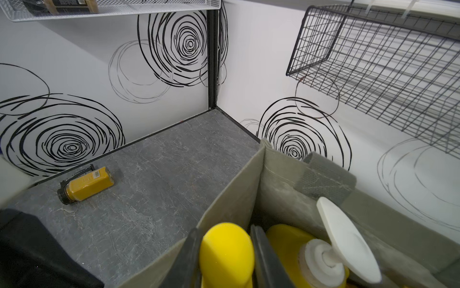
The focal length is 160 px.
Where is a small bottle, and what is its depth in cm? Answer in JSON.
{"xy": [85, 186], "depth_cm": 40.1}
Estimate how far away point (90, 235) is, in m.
0.36
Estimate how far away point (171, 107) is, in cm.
66.8
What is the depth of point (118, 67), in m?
0.48
